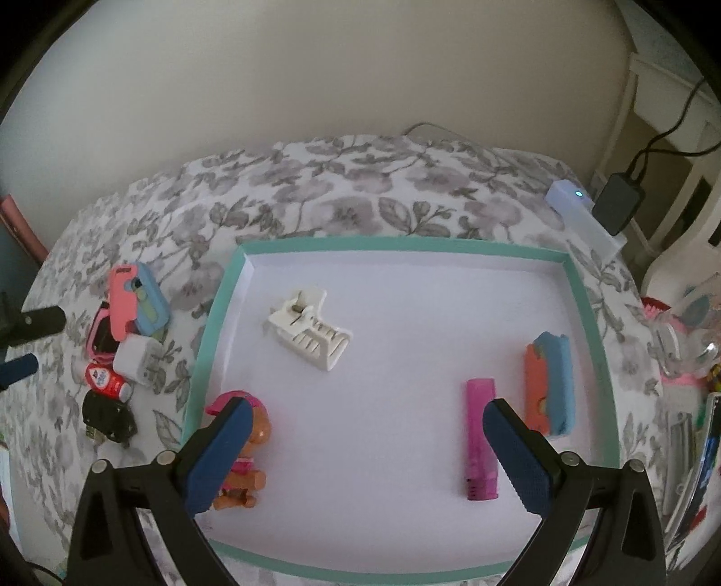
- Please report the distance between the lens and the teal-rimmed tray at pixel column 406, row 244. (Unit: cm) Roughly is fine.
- About 21 cm.
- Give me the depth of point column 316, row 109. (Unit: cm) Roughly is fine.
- About 36 cm.
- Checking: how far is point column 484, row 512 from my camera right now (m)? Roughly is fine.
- About 0.13 m.
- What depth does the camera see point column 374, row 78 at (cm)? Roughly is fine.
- About 31 cm.
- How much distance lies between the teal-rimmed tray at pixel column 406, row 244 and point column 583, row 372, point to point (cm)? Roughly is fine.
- About 18 cm.
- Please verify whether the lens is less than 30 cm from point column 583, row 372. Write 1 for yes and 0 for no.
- 1
